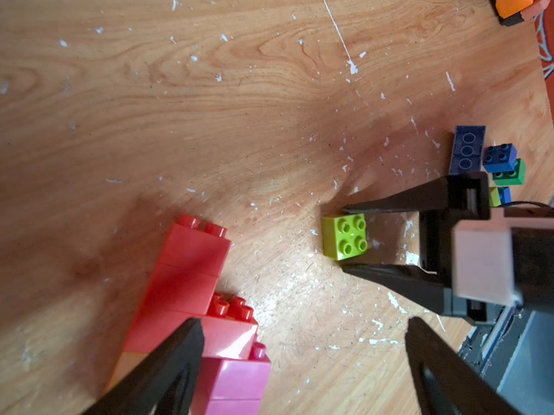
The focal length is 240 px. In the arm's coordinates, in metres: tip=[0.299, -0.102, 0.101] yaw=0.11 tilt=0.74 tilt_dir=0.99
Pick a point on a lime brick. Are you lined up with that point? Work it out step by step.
Lime brick: pixel (345, 244)
Where the gripper would land if it went straight down: (240, 279)
Error right in the picture ≈ 0.078 m
Error up in the picture ≈ 0.021 m
Picture right, in the arm's axes = (cos(yaw), sin(yaw)) = (cos(0.11), sin(0.11)) = (0.994, 0.110)
Picture up, in the arm's axes = (-sin(yaw), cos(yaw)) = (-0.110, 0.994)
Move = error right * picture right + error up * picture up = 0.078 * (0.994, 0.110) + 0.021 * (-0.110, 0.994) = (0.075, 0.029) m
New position = tip + move = (0.299, -0.102) + (0.075, 0.029) = (0.374, -0.073) m
Length of the move = sqrt(0.075^2 + 0.029^2) = 0.080 m
Lined up (within 0.02 m)? 0.080 >= 0.02, so no
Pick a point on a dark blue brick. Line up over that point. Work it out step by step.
Dark blue brick: pixel (469, 135)
Where the gripper would land if it went straight down: (240, 279)
Error right in the picture ≈ 0.272 m
Error up in the picture ≈ 0.132 m
Picture right, in the arm's axes = (cos(yaw), sin(yaw)) = (cos(0.11), sin(0.11)) = (0.994, 0.110)
Picture up, in the arm's axes = (-sin(yaw), cos(yaw)) = (-0.110, 0.994)
Move = error right * picture right + error up * picture up = 0.272 * (0.994, 0.110) + 0.132 * (-0.110, 0.994) = (0.256, 0.161) m
New position = tip + move = (0.299, -0.102) + (0.256, 0.161) = (0.555, 0.059) m
Length of the move = sqrt(0.256^2 + 0.161^2) = 0.302 m
Already lined up (within 0.02 m)? 0.302 >= 0.02, so no
